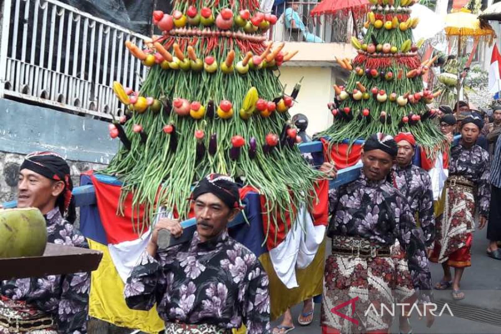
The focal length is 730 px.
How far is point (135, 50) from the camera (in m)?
4.49
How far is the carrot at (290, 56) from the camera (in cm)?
489.1
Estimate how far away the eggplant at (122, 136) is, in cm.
449.6
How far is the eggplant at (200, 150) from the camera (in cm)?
430.1
